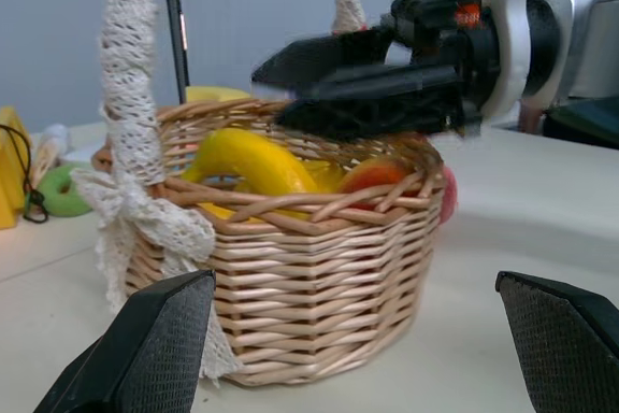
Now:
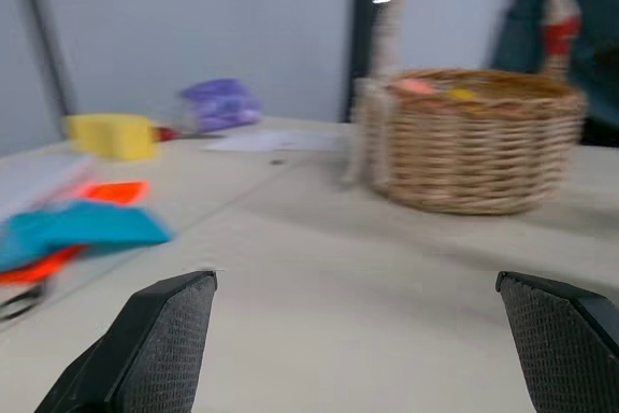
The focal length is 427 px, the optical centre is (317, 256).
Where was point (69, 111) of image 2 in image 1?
[190, 81]
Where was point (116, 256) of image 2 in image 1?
hidden
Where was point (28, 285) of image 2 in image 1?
hidden
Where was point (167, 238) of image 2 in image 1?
hidden
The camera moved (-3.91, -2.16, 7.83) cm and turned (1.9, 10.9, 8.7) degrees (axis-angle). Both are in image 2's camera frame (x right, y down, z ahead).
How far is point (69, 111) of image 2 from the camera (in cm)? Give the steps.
Same point in image 1: (190, 81)
Lens distortion: small
Corrected for the turn = (190, 81) rotated by (-1.9, -10.9, -8.7) degrees = (71, 112)
Parallax in x = 71 - 69 = 2 px, too small to triangulate
Estimated depth ≈ 88.4 cm
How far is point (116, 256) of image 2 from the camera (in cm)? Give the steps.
Same point in image 1: hidden, so can't triangulate
Estimated depth ≈ 32.7 cm
